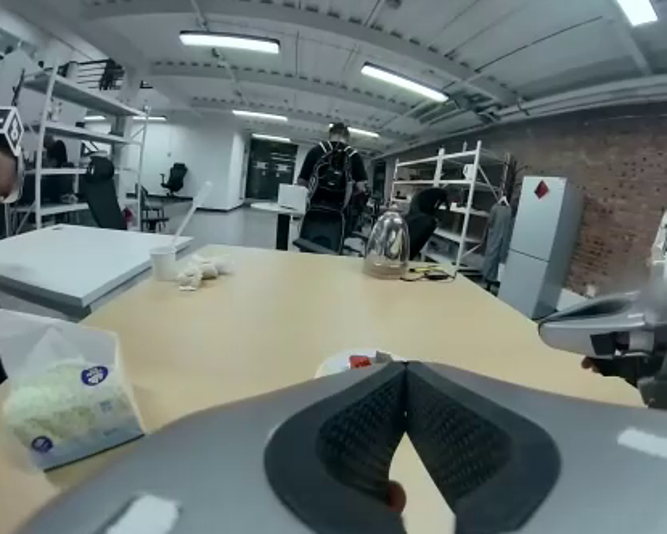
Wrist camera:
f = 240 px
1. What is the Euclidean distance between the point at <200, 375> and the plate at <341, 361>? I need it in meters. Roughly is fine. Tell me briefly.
My estimate is 0.2 m.
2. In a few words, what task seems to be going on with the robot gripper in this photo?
Handling items on a table
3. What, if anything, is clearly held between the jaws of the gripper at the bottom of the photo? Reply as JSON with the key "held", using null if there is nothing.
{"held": null}
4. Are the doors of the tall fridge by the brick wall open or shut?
The fridge doors are shut.
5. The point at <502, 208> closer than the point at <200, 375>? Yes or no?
no
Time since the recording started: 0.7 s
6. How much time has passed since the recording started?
0.7 s
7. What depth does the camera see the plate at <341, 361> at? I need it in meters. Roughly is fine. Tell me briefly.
The plate at <341, 361> sits about 0.4 m away.
